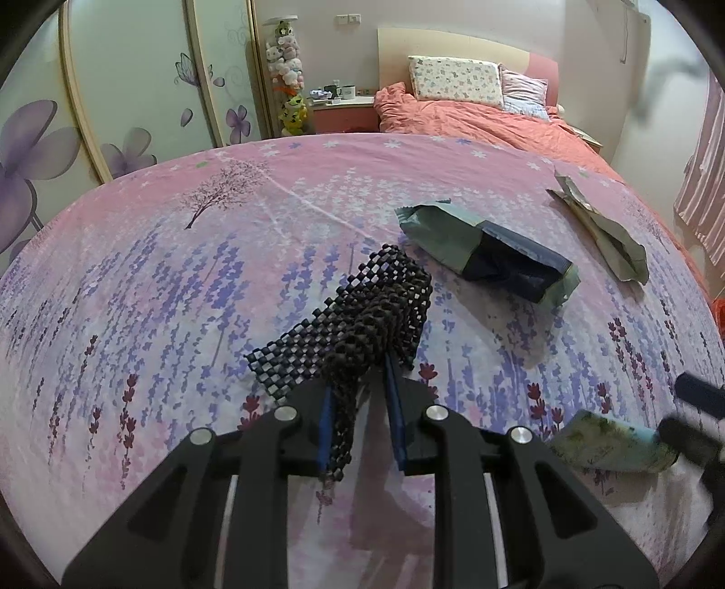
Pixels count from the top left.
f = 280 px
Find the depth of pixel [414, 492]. 93 millimeters.
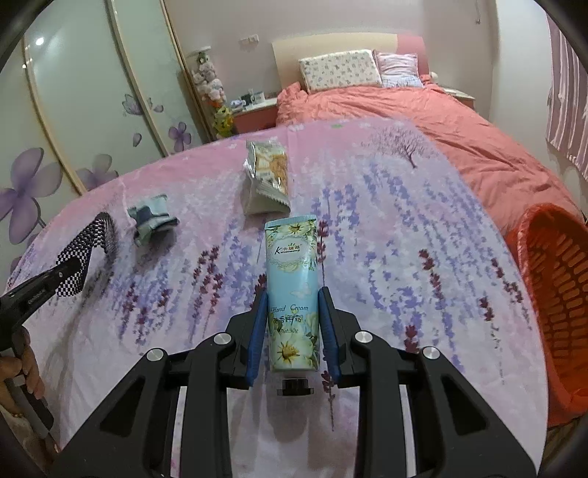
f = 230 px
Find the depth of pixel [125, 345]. 145 millimeters.
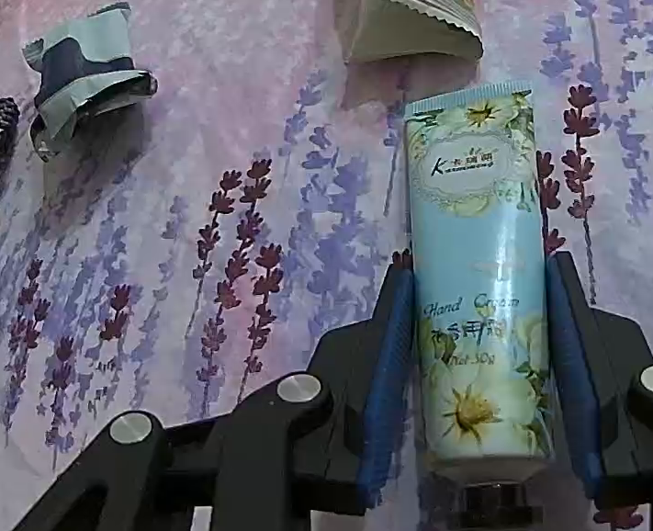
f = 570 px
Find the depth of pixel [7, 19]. 376 millimeters.
